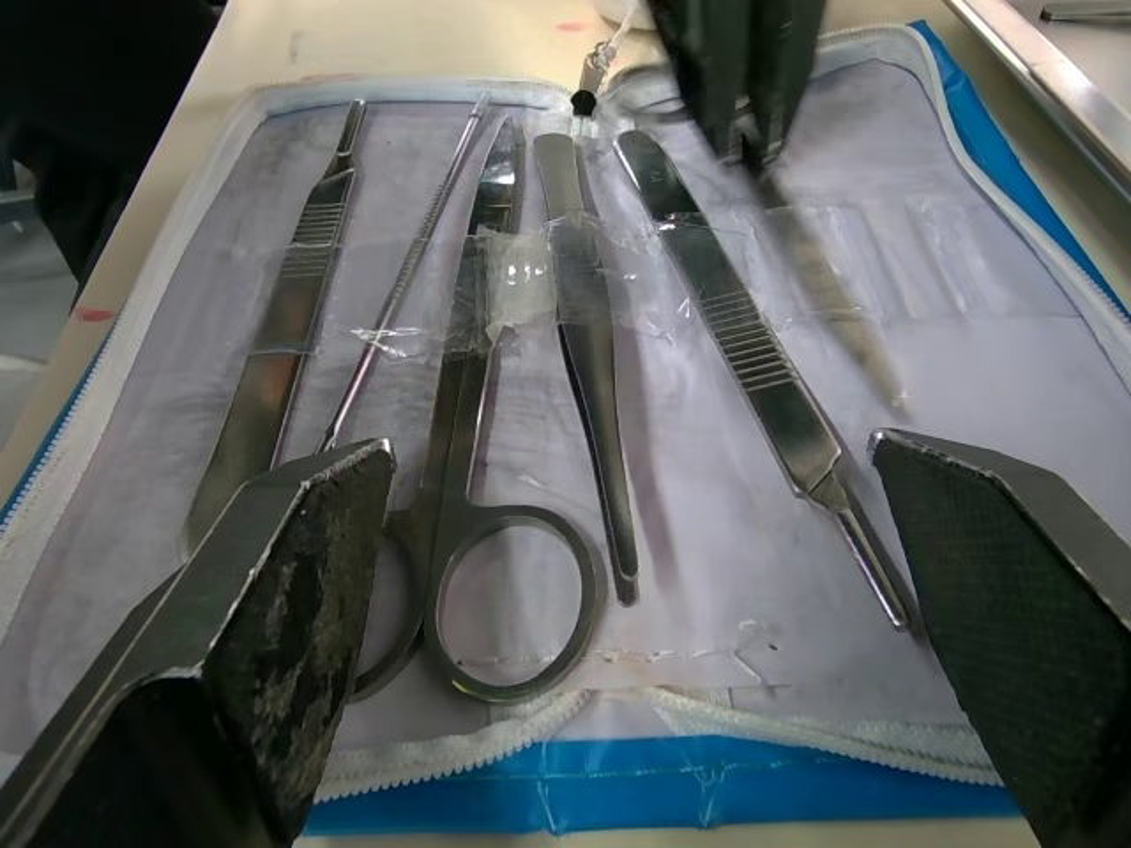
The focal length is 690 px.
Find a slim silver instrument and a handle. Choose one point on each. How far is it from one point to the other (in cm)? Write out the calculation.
Slim silver instrument: at (803, 440), depth ≈ 9.9 cm
Handle: at (469, 525), depth ≈ 9.6 cm
Offset in the image plane ≈ 4.9 cm
Depth offset = 9.9 - 9.6 = 0.3 cm
Distance = sqrt(offset in the image plane^2 + depth offset^2) = sqrt(4.9^2 + 0.3^2) = 4.9 cm
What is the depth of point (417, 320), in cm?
12.0
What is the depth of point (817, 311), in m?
0.116
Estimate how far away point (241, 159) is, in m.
0.164
